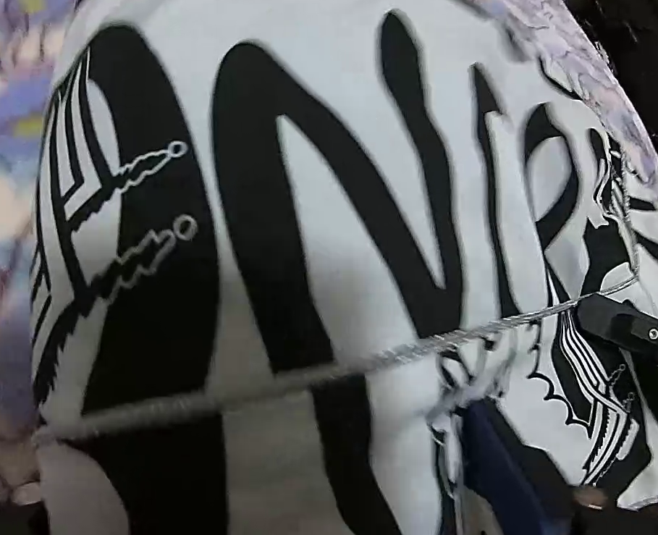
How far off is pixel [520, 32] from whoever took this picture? 36.2 cm
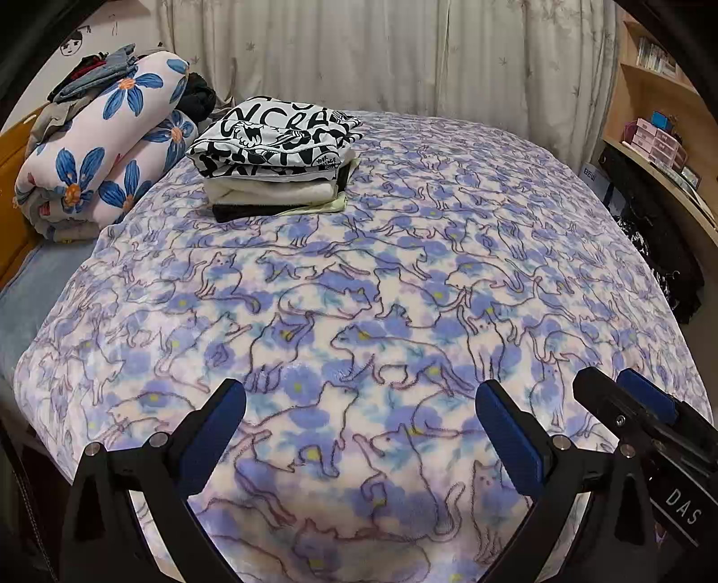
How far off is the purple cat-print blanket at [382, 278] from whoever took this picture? 38.2 cm
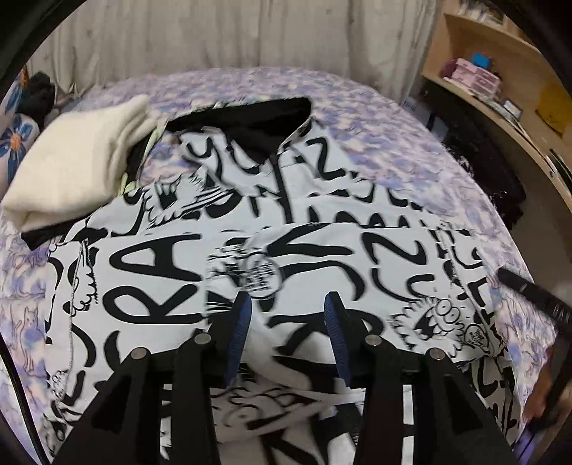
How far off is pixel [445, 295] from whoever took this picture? 23.3 cm
